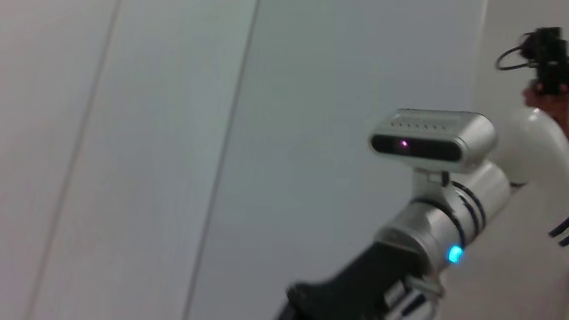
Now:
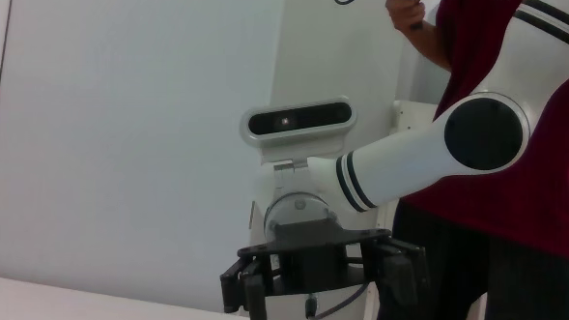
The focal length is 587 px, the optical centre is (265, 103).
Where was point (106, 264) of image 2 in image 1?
out of view
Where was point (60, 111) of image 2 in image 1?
[254, 262]
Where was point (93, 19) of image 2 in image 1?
[287, 181]
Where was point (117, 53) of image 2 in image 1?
[306, 212]
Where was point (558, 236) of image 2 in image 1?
out of view
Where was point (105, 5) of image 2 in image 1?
[298, 168]
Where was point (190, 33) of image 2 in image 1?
[372, 196]
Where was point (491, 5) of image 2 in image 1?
out of view
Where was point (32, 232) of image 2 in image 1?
out of view
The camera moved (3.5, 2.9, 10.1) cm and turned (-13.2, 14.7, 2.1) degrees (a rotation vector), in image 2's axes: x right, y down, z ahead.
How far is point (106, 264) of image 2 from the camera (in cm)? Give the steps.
Same point in image 1: out of view, so can't triangulate
Depth ≈ 85.0 cm
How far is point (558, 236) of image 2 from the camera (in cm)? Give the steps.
Same point in image 1: out of view, so can't triangulate
Depth ≈ 90.3 cm
